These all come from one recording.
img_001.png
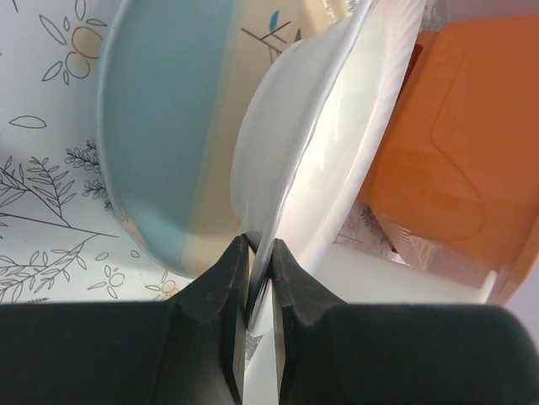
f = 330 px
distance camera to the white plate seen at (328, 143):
8 in
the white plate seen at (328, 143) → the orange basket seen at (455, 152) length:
6 in
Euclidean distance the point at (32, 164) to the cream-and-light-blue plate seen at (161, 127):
2 in
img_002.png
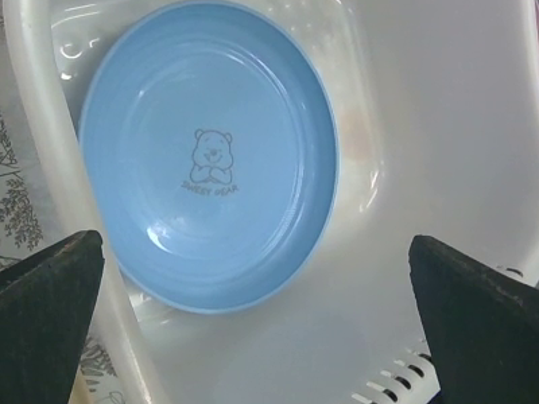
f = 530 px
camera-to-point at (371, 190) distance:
18 in
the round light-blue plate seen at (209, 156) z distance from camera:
14 in
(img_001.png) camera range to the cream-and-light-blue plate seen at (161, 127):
6 in
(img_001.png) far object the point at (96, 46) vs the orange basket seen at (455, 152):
The orange basket seen at (455, 152)
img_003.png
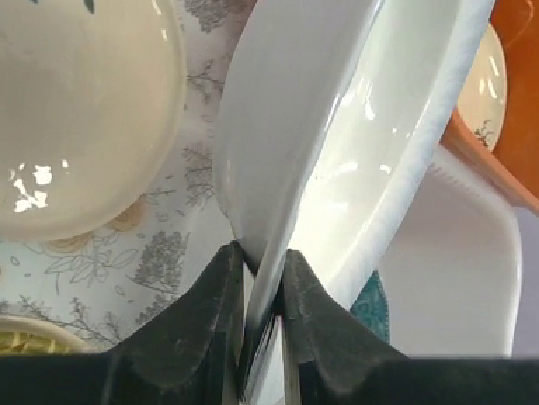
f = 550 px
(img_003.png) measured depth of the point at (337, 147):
9 in
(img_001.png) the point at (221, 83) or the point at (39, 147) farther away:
The point at (221, 83)
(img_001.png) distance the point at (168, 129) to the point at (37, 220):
3 in
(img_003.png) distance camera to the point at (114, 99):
13 in
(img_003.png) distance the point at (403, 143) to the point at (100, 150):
7 in
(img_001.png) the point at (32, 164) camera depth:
5 in
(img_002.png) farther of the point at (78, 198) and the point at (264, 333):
The point at (264, 333)
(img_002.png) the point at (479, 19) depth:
15 in
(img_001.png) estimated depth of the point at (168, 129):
6 in
